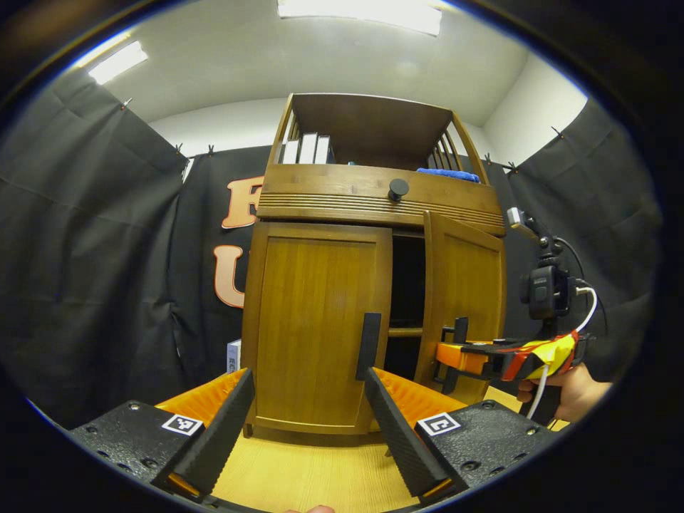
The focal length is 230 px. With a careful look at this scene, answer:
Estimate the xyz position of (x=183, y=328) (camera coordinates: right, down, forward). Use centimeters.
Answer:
(-75.5, 40.2, 85.7)

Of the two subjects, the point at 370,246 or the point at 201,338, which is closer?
the point at 370,246

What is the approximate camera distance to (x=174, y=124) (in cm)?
166.6

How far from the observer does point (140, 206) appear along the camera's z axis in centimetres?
72.5

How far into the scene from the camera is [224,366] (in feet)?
2.922

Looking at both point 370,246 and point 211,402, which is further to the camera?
point 370,246

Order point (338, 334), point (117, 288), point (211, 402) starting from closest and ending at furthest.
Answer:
point (211, 402), point (338, 334), point (117, 288)

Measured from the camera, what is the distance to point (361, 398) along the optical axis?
0.384 meters

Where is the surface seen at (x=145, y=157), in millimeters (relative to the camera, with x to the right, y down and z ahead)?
(-966, -592, 728)

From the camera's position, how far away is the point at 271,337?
0.391 m

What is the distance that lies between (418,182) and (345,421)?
2.020 ft

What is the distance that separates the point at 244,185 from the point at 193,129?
1618 millimetres

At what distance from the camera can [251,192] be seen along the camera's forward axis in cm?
102.9

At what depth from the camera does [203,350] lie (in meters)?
0.894

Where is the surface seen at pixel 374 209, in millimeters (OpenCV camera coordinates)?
(67, -106, 447)

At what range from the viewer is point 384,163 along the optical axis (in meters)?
0.980

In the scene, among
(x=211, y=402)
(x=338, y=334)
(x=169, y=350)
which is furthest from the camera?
(x=169, y=350)

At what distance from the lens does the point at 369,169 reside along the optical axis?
478 mm

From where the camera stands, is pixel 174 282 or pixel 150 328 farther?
pixel 174 282

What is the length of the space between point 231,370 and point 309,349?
1.183ft

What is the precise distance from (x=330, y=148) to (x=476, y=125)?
221.0 cm

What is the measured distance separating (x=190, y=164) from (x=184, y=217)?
18.13 inches

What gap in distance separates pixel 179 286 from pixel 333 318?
89.4 centimetres
